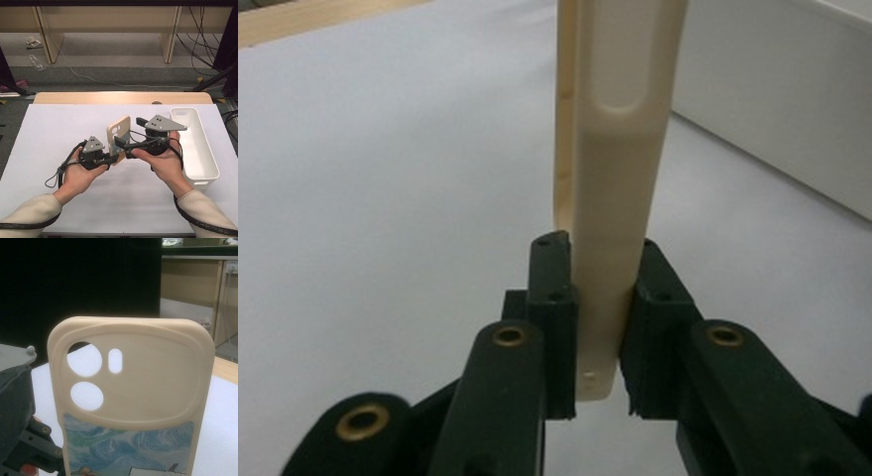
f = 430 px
- Distance of the point at [627, 153] relative to the case located at [621, 179]?
- 0.5 cm.
- How far apart are the point at [791, 104] and the point at [363, 163] in real space, point to point?
- 24.5 cm.
- Could you estimate how far the case located at [621, 179] is from the camera?
- 6.6 cm.
- Can you tell me which is farther away, the point at [363, 163] or the point at [429, 270]?
- The point at [363, 163].
- Relative to the camera, is the point at [791, 104] nearer than the point at [671, 298]? Answer yes or no.
- No.
- Which is farther out, the point at [692, 124] or the point at [596, 265]?
- The point at [692, 124].
- From the camera, how far is the point at [627, 153]?
- 6.3 cm.
